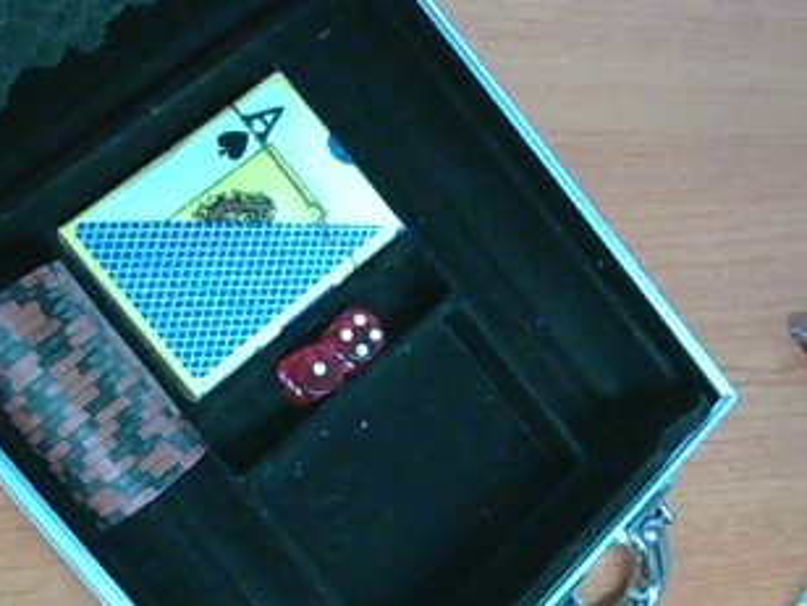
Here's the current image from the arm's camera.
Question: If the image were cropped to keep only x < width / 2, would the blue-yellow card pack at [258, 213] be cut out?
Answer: no

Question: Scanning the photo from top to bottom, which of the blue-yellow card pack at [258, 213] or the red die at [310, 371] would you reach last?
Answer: the red die

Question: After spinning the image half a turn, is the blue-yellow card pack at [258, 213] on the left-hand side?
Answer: no

